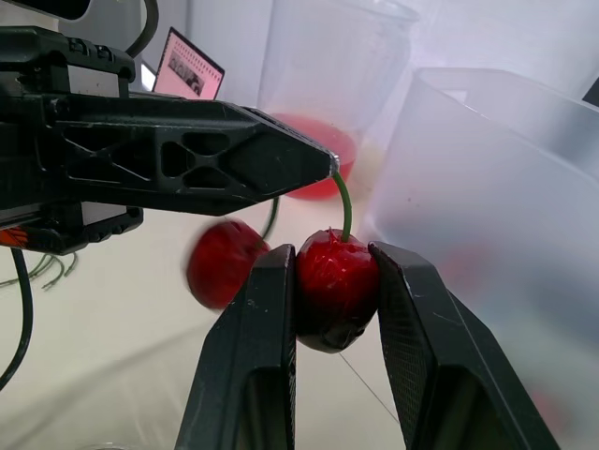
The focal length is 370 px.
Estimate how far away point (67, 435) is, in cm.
24.9
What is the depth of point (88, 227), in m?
0.103
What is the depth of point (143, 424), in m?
0.265
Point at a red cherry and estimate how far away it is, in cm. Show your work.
Position in the image: (335, 271)
Endpoints: (337, 230), (337, 351)
Size in pixels = 351 - 230 = 121 px
Real size ≈ 2.9 cm
Depth = focal length · real size / size in pixels = 370 · 2.9 / 121 = 8.9 cm
